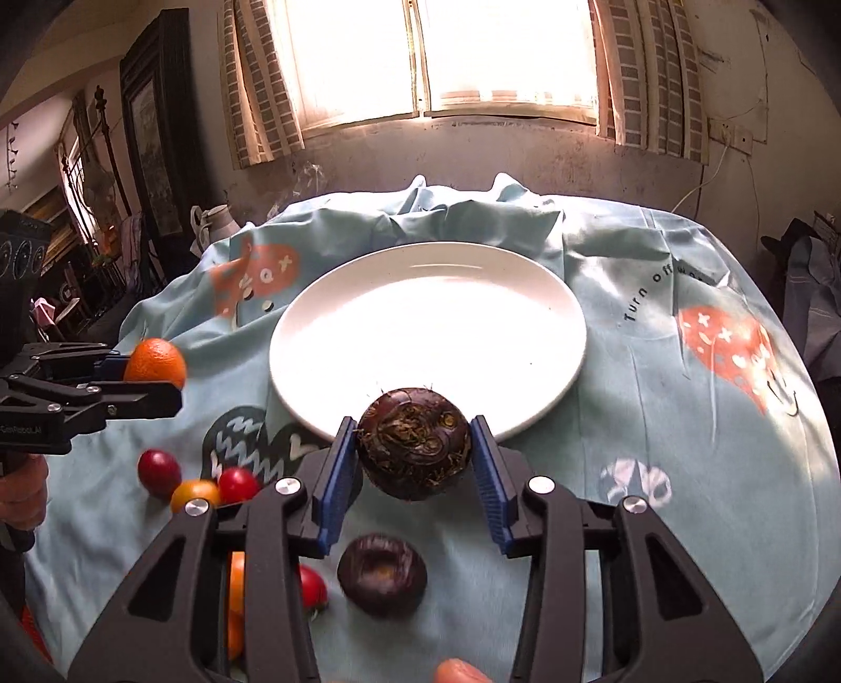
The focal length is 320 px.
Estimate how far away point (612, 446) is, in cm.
17.0
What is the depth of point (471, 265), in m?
0.331
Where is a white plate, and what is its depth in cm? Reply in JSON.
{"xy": [474, 323], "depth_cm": 27.8}
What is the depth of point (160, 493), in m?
0.169
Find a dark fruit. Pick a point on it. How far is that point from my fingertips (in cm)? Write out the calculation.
Where the fingertips would meet: at (419, 431), depth ~ 12.9 cm
Dark fruit: at (413, 437), depth ~ 10.5 cm
Ahead = object depth - fingertip depth = 10.5 - 12.9 = -2.4 cm
Right of the fingertips ~ -0.2 cm
Down from the fingertips ~ -0.5 cm
Total distance = sqrt(ahead**2 + right**2 + down**2) = sqrt((-2.4)**2 + (-0.2)**2 + (-0.5)**2) = 2.5 cm
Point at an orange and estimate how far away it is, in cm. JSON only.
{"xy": [156, 359], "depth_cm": 12.4}
